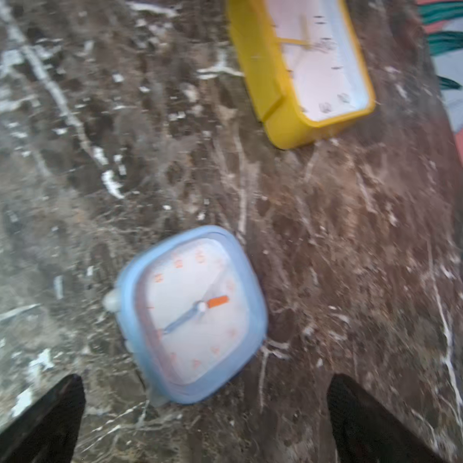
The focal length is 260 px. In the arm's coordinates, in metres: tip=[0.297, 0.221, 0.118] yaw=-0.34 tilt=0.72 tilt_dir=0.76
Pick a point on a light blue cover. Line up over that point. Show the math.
Light blue cover: pixel (183, 394)
Spot straight below the gripper: (164, 346)
Error right in the picture ≈ 0.011 m
Error up in the picture ≈ -0.024 m
Picture right, in the arm's axes = (cos(yaw), sin(yaw)) = (cos(-0.34), sin(-0.34)) = (0.943, -0.333)
Picture up, in the arm's axes = (-sin(yaw), cos(yaw)) = (0.333, 0.943)
Move = error right × picture right + error up × picture up = 0.011 × (0.943, -0.333) + (-0.024) × (0.333, 0.943) = (0.002, -0.026) m
Goal = tip + move = (0.297, 0.221) + (0.002, -0.026) = (0.299, 0.195) m
Length of the move = √(0.002² + (-0.026)²) = 0.026 m
Lined up already (within 0.02 m)? 0.026 ≥ 0.02, so no
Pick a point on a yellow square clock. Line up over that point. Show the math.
Yellow square clock: pixel (301, 61)
Spot straight below the gripper: (164, 346)
Error right in the picture ≈ 0.118 m
Error up in the picture ≈ 0.220 m
Picture right, in the arm's axes = (cos(yaw), sin(yaw)) = (cos(-0.34), sin(-0.34)) = (0.943, -0.333)
Picture up, in the arm's axes = (-sin(yaw), cos(yaw)) = (0.333, 0.943)
Move = error right × picture right + error up × picture up = 0.118 × (0.943, -0.333) + 0.220 × (0.333, 0.943) = (0.185, 0.168) m
Goal = tip + move = (0.297, 0.221) + (0.185, 0.168) = (0.482, 0.389) m
Length of the move = √(0.185² + 0.168²) = 0.250 m
Lined up already (within 0.02 m)? 0.250 ≥ 0.02, so no
